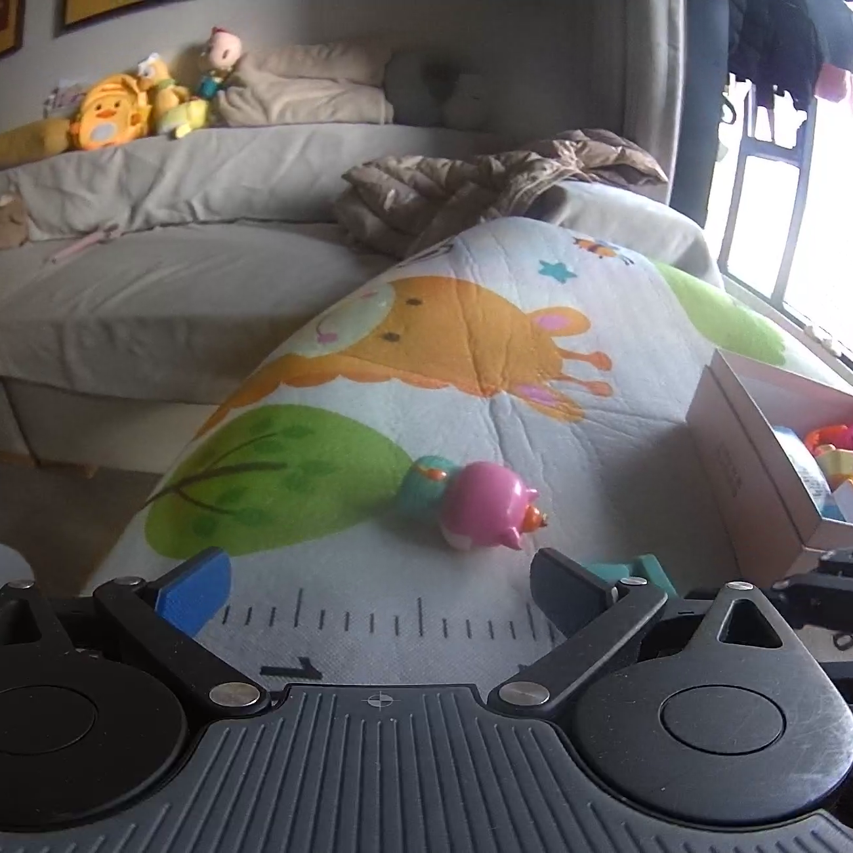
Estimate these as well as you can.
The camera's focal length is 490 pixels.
> I'd like the distance from the camera to the box at column 779, row 531.
1) 27.1 centimeters 2) 18.6 centimeters
2
> I'd like the distance from the camera to the toy at column 480, row 504.
1) 10.6 centimeters 2) 44.7 centimeters 3) 21.8 centimeters
3
> Tell me if the toy at column 480, row 504 would slide into a 7 centimeters opening without touching the sides.
1) Yes 2) No
1
